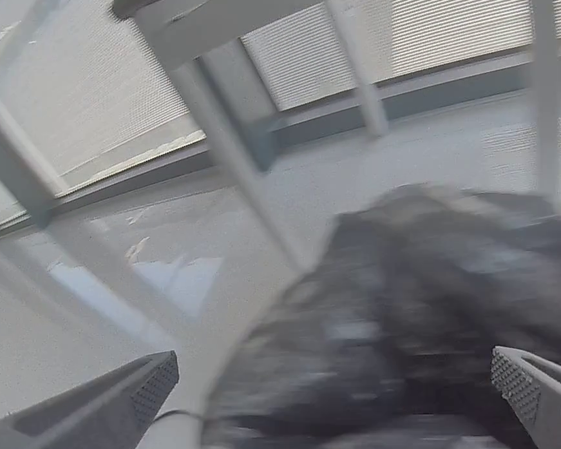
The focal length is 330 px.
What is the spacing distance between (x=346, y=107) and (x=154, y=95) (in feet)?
1.89

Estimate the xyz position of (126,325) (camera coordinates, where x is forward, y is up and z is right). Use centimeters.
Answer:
(66.9, -21.3, -32.4)

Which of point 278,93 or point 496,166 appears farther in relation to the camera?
point 278,93

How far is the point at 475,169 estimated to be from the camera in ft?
1.58

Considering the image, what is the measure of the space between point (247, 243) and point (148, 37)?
0.43 m

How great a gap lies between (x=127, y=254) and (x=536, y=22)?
954mm

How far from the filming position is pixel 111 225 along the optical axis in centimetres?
108.4

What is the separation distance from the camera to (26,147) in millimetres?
1344

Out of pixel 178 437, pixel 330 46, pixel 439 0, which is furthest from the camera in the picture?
pixel 330 46

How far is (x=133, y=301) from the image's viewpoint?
0.71 metres

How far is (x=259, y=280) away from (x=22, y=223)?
1.94 meters

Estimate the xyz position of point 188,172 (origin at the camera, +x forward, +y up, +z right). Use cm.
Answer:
(104.8, 16.2, -29.6)

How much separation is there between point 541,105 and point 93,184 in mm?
1524

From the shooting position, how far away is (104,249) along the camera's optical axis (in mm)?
977

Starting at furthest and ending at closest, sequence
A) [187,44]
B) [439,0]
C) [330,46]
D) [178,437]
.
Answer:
[330,46] > [439,0] > [178,437] > [187,44]

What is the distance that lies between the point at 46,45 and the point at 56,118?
0.30 m

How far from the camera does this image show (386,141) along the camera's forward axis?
65.7 centimetres

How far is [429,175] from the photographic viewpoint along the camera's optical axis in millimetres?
532

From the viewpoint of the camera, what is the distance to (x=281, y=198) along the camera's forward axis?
2.328 ft

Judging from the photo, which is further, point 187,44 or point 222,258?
point 222,258

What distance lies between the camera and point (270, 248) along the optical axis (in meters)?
0.61

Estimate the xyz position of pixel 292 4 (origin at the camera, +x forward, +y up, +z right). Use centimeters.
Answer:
(20.6, 15.5, 0.5)

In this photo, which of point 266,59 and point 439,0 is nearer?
point 439,0
